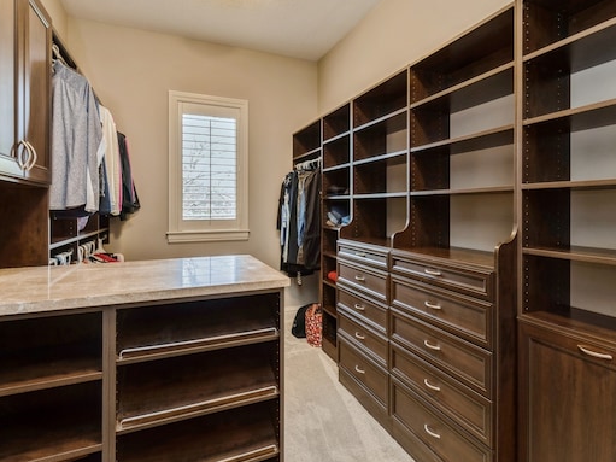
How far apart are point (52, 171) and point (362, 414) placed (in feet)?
7.25

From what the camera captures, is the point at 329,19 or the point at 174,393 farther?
the point at 329,19

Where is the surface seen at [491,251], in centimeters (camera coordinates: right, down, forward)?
(100, 11, 191)

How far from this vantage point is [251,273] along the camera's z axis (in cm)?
149

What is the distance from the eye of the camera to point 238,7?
3.05m

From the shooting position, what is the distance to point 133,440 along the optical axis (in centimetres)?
144

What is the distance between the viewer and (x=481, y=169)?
6.43ft

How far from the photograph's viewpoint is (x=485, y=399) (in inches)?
57.6

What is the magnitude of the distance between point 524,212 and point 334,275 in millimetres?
1918

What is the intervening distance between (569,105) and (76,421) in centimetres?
227

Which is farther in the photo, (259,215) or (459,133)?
(259,215)

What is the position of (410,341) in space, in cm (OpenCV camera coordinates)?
(55, 58, 191)

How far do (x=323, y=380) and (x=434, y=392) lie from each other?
116cm

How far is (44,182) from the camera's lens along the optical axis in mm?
1727

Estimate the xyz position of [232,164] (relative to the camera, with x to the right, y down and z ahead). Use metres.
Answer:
(-0.81, -0.72, 3.88)

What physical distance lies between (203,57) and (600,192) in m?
3.64

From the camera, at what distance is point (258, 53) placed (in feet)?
12.8

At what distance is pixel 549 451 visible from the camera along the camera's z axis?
1.32 m

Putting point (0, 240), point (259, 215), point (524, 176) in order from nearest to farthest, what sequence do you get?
point (524, 176), point (0, 240), point (259, 215)

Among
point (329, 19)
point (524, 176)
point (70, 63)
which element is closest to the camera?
point (524, 176)

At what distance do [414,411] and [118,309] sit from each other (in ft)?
4.96

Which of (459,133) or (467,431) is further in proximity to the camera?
(459,133)

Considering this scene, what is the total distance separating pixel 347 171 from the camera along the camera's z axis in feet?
10.8
